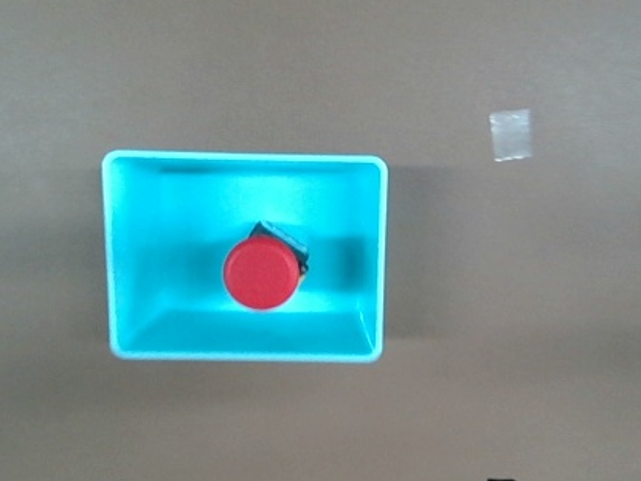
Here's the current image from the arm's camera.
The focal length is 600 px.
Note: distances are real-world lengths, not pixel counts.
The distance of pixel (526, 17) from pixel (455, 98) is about 64mm.
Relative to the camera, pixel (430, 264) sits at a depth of 382mm.
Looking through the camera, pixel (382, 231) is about 310mm away.
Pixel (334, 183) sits 376mm from the camera.
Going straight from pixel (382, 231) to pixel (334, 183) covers 76mm.
